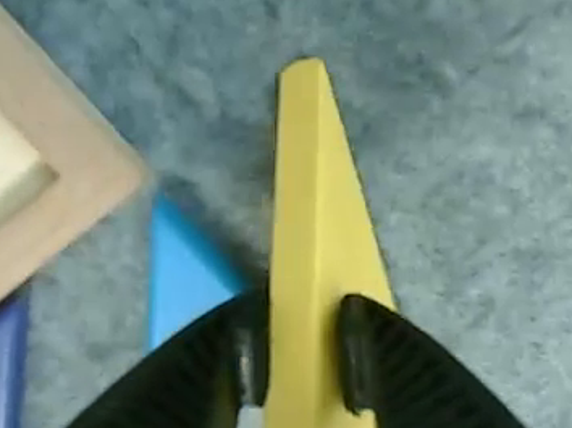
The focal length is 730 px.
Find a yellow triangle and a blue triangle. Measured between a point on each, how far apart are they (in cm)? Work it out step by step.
Yellow triangle: at (328, 260), depth ≈ 12.2 cm
Blue triangle: at (194, 280), depth ≈ 13.3 cm
Gap across the image ≈ 2.5 cm
Depth gap = 13.3 − 12.2 = 1.1 cm
Total distance = √(gap across the image² + depth gap²) = √(2.5² + 1.1²) = 2.7 cm
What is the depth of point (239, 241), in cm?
14.2
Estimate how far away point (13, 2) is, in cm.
12.5
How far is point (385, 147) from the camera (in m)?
0.141
